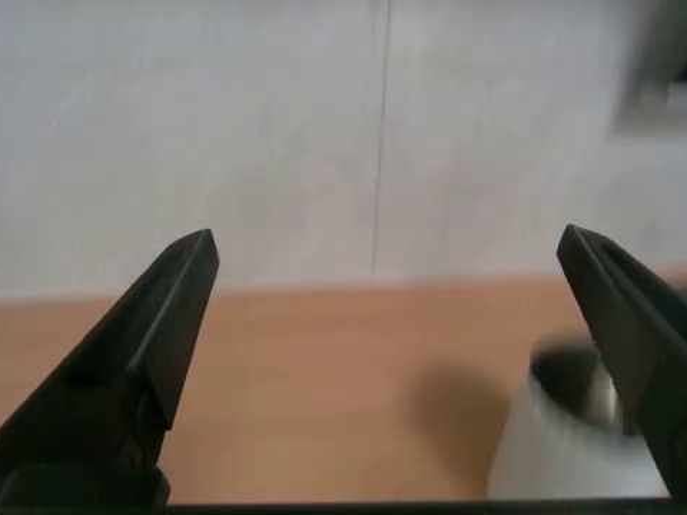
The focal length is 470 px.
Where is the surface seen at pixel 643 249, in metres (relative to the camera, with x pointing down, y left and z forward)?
(-0.017, -0.650, 0.981)

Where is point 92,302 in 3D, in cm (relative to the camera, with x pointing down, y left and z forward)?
(8.2, 45.3, 84.6)

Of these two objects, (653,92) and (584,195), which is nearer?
(653,92)

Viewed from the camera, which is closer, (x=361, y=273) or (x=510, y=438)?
(x=510, y=438)

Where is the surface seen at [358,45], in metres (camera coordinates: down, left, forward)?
(-0.314, -0.023, 0.689)

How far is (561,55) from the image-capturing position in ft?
2.41

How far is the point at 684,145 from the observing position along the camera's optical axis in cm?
85.7

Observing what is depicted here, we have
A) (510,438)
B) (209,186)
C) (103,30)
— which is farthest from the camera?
(209,186)

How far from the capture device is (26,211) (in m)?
0.77

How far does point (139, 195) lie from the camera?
0.77 m

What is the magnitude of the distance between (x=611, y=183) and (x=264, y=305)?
27.68 inches

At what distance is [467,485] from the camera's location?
549 millimetres

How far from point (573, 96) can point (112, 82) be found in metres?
0.73

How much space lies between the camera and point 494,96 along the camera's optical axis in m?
0.76

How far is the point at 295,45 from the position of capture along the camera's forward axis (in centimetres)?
67.9

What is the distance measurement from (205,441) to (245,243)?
364 mm

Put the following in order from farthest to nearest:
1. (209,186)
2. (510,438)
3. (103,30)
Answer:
(209,186) > (103,30) > (510,438)

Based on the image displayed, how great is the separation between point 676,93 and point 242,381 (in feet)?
2.59

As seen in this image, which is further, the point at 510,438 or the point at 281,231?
the point at 281,231

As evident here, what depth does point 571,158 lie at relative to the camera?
2.740ft

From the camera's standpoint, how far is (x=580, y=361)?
45.5 centimetres

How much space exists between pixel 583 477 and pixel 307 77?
24.26 inches

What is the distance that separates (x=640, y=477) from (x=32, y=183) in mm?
873
